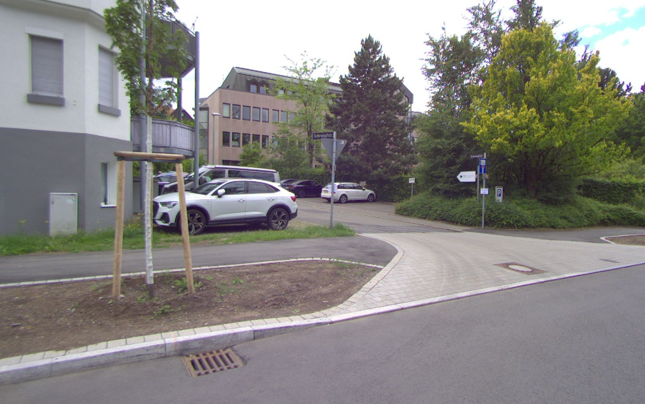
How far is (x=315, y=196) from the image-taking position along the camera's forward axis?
1145 inches

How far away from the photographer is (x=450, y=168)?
728 inches

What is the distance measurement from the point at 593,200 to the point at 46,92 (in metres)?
24.5

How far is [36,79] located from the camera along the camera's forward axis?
28.8 ft

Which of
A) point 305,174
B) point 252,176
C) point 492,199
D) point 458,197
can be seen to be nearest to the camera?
point 252,176

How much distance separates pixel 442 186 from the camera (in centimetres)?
1811

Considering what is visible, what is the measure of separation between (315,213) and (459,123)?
7.95m

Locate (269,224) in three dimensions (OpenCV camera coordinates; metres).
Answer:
(-1.59, 0.66, 11.21)

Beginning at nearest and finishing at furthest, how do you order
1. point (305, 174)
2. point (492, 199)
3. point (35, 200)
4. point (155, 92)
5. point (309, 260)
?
point (155, 92), point (309, 260), point (35, 200), point (492, 199), point (305, 174)

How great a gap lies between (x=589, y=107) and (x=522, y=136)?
3.81 m

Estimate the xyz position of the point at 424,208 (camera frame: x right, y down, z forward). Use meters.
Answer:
(5.14, 0.34, 18.43)

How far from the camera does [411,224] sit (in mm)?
15003

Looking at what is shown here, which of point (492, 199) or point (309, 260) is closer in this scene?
point (309, 260)

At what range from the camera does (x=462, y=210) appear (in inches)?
650

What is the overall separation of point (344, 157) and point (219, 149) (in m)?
25.9

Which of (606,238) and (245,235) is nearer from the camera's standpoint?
(245,235)

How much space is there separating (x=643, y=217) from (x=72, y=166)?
81.9 ft

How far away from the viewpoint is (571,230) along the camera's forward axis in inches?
566

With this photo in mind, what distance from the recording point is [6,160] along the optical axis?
848 centimetres

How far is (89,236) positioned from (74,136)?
2.38 metres

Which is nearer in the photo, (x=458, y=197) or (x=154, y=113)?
(x=154, y=113)

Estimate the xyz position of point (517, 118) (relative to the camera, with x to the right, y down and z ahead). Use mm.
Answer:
(8408, -3456, 15663)

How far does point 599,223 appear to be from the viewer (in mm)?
18411
